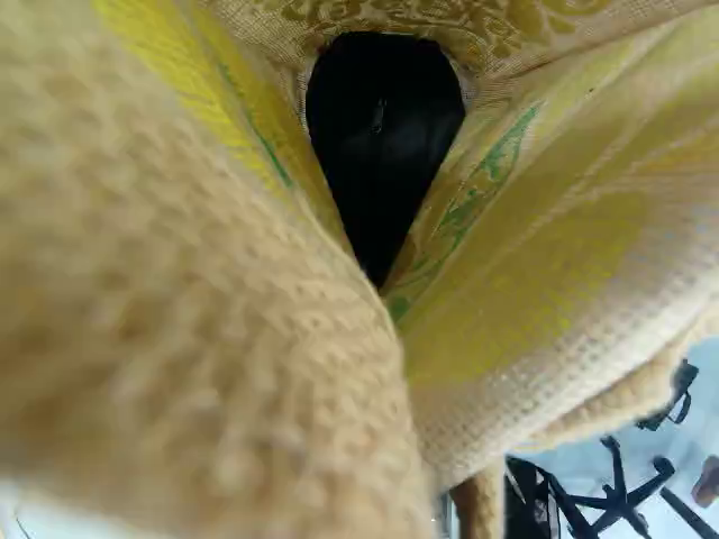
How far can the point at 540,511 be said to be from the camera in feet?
3.618

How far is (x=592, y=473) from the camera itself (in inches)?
50.77

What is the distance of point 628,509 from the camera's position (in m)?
1.146

